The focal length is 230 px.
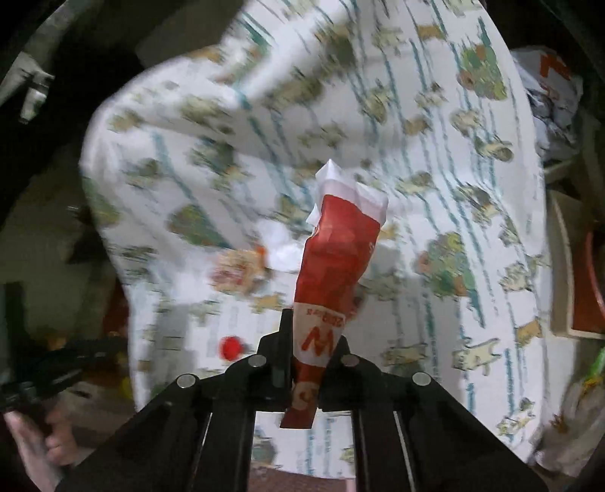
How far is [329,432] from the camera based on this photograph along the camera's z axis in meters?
0.167

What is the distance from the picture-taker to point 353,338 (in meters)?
0.211

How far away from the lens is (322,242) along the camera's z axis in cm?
8.5

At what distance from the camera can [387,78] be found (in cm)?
17.2

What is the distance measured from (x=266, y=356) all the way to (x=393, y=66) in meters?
0.267

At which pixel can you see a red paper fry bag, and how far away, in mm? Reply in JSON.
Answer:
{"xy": [336, 272], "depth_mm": 82}

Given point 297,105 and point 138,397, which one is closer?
point 297,105

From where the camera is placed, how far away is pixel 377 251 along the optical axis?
0.250 m

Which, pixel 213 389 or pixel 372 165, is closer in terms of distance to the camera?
pixel 213 389

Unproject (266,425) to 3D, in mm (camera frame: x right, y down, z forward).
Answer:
(-37, 174, 188)

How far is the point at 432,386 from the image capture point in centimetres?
5.8

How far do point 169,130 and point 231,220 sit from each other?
12.6 cm

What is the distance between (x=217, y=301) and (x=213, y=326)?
0.116 ft

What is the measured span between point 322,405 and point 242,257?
0.705 ft

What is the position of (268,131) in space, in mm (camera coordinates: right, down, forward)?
(-29, -103, 174)

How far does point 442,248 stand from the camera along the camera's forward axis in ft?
0.720

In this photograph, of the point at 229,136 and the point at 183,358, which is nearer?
the point at 229,136

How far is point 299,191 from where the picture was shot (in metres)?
0.248
